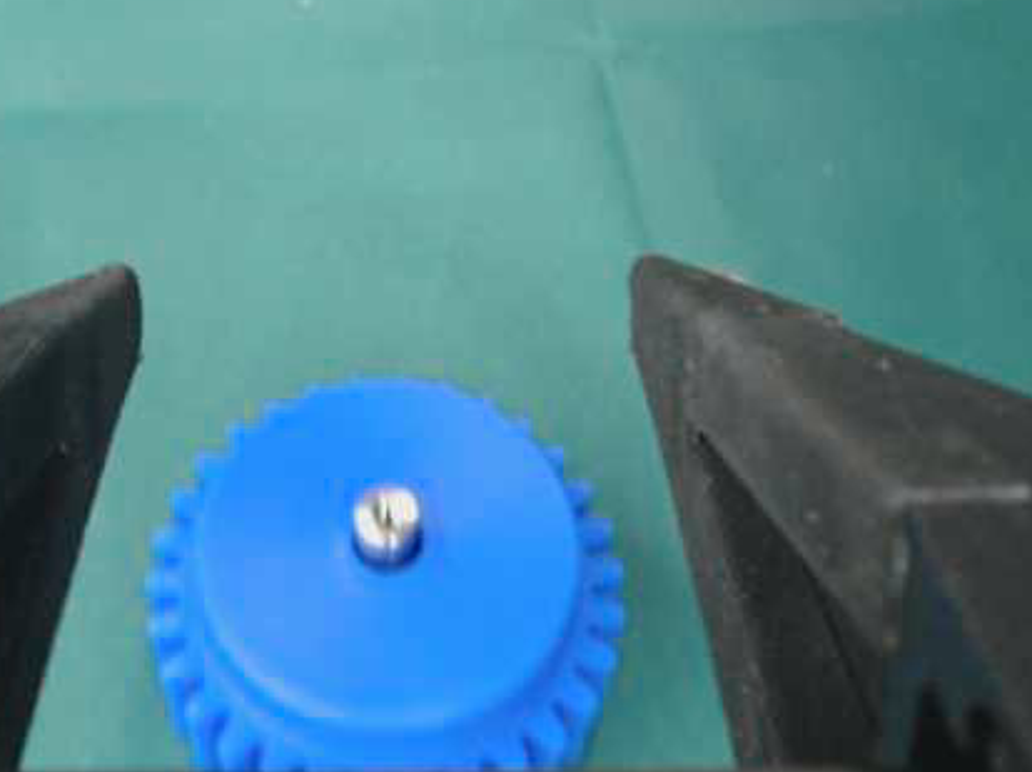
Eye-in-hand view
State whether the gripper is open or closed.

Open

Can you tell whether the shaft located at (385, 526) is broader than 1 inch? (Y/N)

N

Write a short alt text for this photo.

Blue gear between black gripper fingers

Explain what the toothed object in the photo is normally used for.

It is normally used to pass turning motion from one machine part to another.

